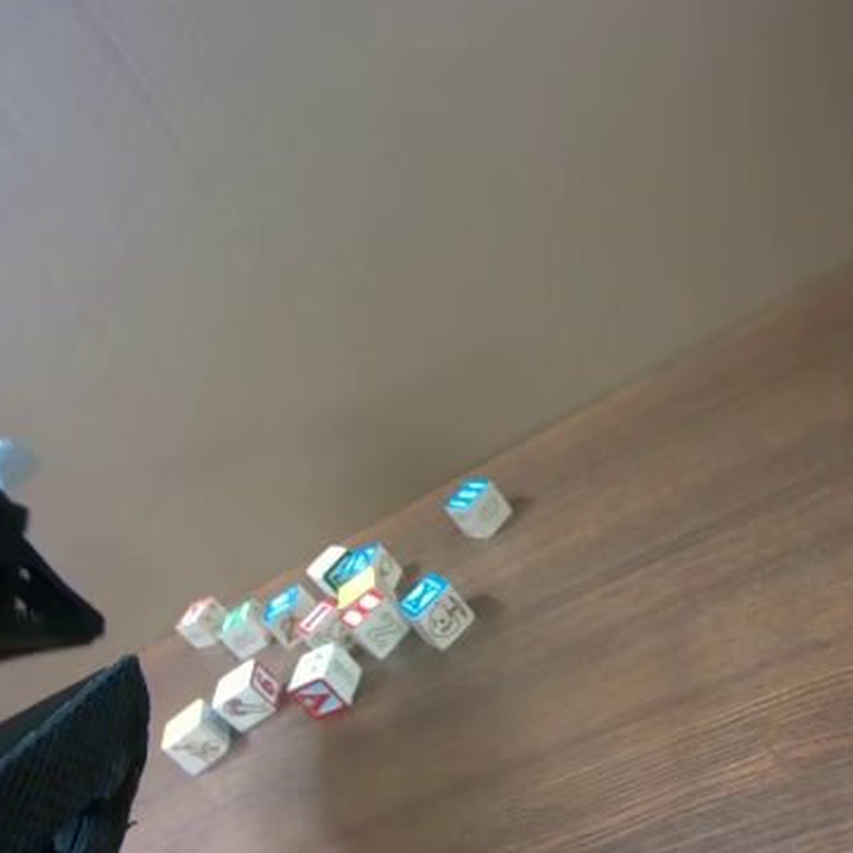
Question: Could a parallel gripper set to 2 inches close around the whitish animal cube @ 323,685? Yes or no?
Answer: yes

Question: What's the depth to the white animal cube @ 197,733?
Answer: 19.9 inches

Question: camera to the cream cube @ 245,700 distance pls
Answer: 20.2 inches

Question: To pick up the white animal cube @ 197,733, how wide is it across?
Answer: 1.5 inches

